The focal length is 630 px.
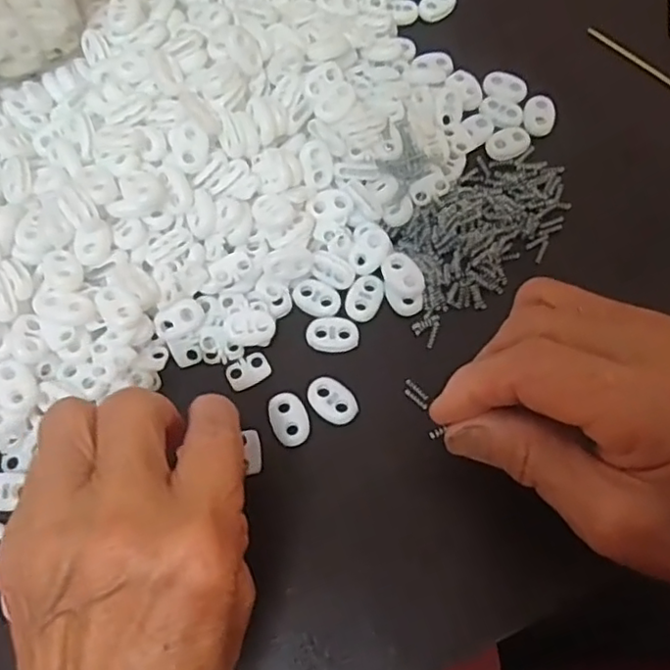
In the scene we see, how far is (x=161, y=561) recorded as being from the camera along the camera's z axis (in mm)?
168

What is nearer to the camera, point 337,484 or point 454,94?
point 337,484

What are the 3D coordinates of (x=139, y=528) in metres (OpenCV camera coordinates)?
(-0.053, 0.052, 0.171)

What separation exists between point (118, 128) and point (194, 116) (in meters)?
0.033

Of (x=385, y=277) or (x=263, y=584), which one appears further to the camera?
(x=385, y=277)

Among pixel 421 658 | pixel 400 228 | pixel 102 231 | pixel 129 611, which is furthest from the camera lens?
pixel 400 228

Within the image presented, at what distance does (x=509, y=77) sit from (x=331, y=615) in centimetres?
27.0

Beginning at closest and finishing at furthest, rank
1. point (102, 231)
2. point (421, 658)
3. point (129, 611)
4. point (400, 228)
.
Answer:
point (129, 611), point (421, 658), point (102, 231), point (400, 228)

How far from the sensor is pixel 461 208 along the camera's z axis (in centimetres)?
29.8

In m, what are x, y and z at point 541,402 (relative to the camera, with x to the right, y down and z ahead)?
(0.061, 0.020, 0.186)

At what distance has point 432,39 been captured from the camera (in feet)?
1.127

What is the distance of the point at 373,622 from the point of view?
0.243m

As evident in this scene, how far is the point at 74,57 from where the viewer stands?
12.05 inches

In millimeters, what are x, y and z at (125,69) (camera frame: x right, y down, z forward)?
(-95, -121, 289)

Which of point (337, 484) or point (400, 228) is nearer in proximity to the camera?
point (337, 484)

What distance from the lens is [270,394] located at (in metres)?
0.270

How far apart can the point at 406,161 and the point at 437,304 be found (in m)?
0.070

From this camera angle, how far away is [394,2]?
348mm

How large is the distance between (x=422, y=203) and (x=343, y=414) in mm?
105

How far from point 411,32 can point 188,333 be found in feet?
0.683

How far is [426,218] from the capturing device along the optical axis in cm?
29.4

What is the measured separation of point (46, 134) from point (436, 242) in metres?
0.183

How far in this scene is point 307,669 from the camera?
234mm
